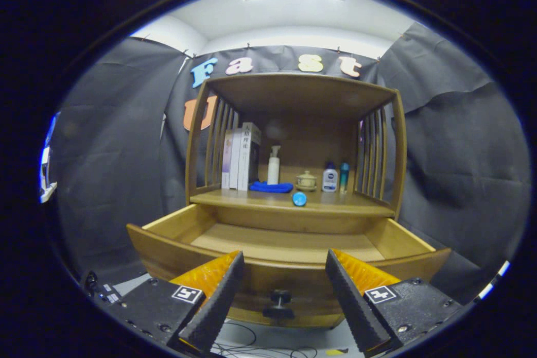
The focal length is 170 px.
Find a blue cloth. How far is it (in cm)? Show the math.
Location: (277, 188)
Endpoints: (250, 186), (292, 188)
Size in pixels = sqrt((292 - 250)**2 + (188 - 186)**2) = 42 px
Actual size ~ 14.8 cm
Depth = focal length * actual size / size in pixels = 170 * 14.8 / 42 = 59.9 cm
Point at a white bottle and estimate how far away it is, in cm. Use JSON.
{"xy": [273, 164], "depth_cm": 65.1}
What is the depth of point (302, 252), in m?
0.369
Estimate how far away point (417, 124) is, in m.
0.659
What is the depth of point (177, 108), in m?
0.877
